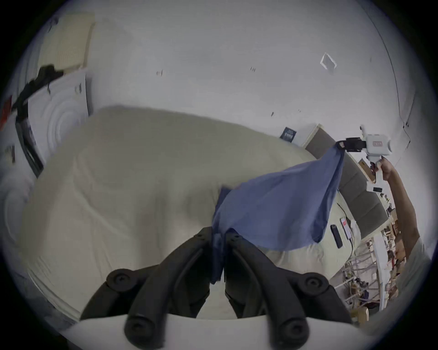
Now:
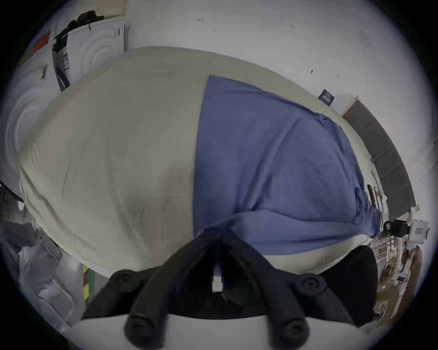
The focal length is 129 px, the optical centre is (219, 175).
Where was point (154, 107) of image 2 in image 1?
[136, 254]
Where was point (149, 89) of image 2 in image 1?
[123, 226]
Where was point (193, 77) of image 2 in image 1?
[155, 196]
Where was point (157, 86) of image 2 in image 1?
[127, 220]
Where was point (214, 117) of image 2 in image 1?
hidden
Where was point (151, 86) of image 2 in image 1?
[122, 221]
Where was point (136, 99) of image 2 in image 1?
[117, 242]
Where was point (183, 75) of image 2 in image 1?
[145, 193]
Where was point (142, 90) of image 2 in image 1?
[117, 228]
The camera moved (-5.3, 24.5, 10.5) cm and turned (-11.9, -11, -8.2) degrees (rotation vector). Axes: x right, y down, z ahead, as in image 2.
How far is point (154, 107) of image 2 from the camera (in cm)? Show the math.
In image 1: (136, 254)
Lens distortion: too large to triangulate
Depth ≈ 20.5 cm
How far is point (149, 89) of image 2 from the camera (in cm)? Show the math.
In image 1: (123, 226)
Lens distortion: too large to triangulate
Depth ≈ 23.3 cm
